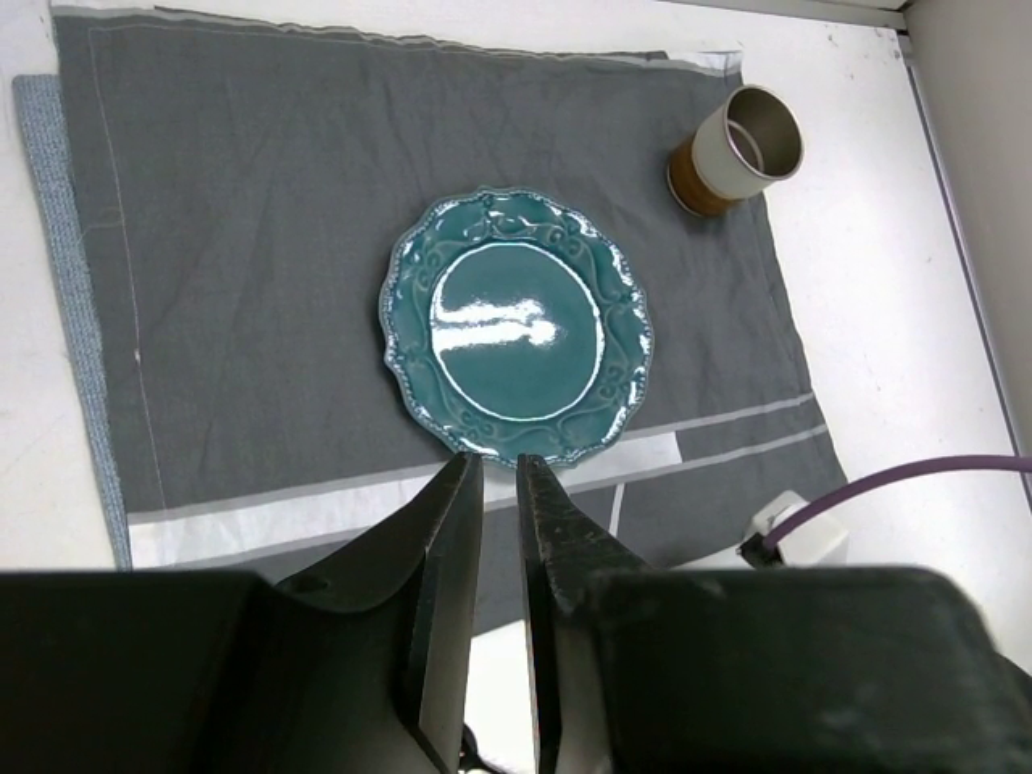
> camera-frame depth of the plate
17.9 inches
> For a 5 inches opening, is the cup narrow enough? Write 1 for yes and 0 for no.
1
